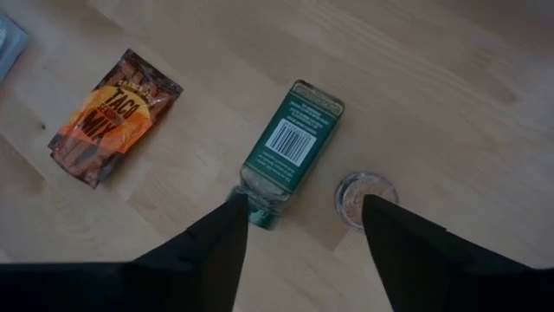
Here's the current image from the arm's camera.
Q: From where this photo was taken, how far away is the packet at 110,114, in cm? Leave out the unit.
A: 26.5
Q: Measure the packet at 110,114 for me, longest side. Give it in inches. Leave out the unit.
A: 4.9
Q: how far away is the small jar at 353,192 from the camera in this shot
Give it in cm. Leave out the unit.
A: 22.7
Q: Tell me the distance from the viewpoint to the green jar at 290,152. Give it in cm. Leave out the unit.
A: 19.6
